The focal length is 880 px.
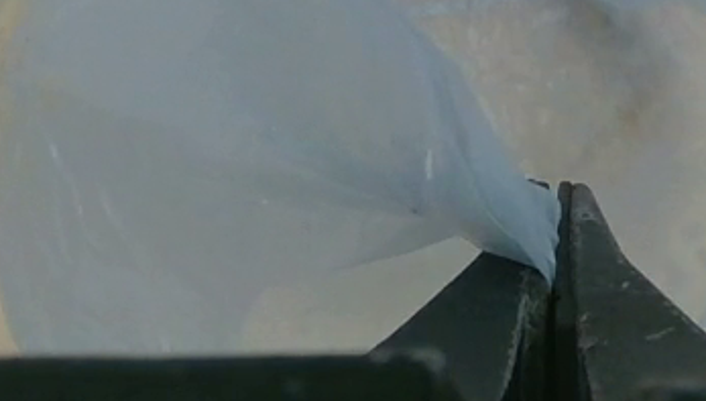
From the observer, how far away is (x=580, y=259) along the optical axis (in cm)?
10.7

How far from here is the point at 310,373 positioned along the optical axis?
0.04m

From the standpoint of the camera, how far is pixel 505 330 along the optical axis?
0.284ft

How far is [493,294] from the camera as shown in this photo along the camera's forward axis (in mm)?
98

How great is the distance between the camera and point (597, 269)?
0.336 feet

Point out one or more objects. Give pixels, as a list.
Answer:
- trash bag (188, 51)
